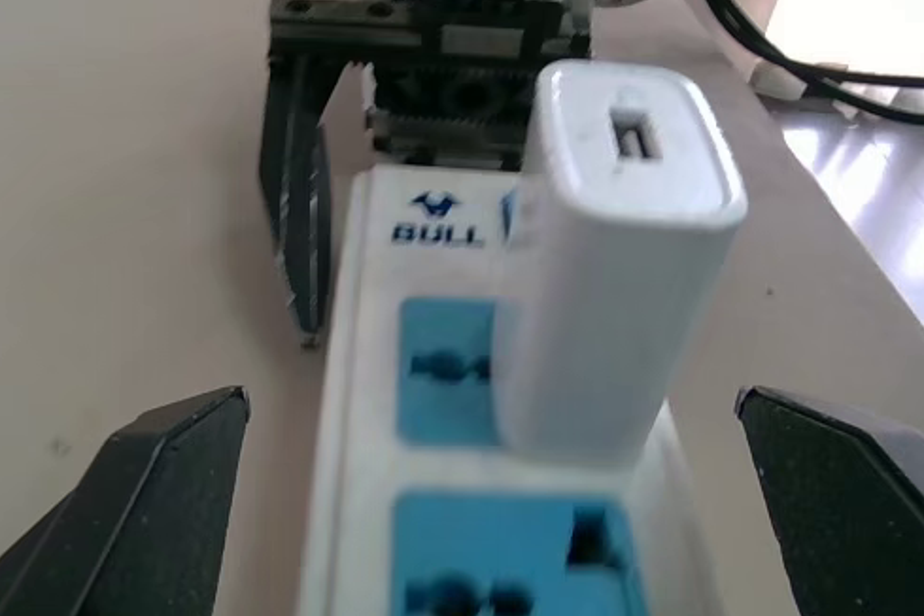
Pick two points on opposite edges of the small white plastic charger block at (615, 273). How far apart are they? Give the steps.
Real span ≈ 5.9 cm
Edges: (576, 459), (658, 69)
Apparent span = √((658 - 576)² + (459 - 69)²) = 399 px
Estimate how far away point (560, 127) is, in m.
0.097
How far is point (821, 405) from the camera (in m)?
0.088
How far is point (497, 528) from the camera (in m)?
0.107
